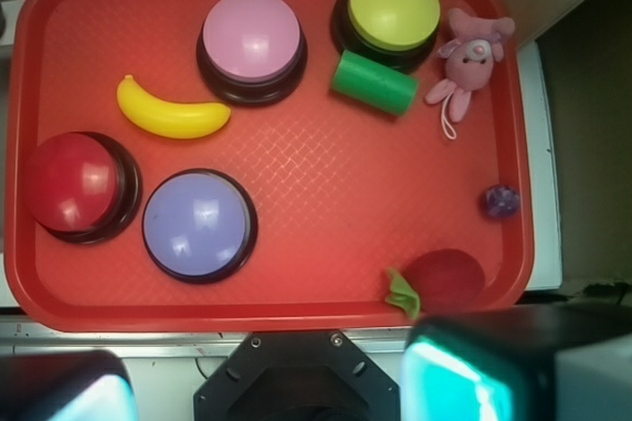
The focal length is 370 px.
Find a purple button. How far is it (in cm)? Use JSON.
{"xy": [199, 222], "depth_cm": 24.7}
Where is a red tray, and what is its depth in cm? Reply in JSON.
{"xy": [312, 169], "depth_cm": 28.9}
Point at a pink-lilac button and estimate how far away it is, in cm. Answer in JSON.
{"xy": [252, 38], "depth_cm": 26.1}
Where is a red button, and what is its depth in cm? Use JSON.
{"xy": [75, 183], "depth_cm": 25.0}
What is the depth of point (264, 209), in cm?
28.7
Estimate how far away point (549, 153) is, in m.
0.297
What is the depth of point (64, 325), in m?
0.264
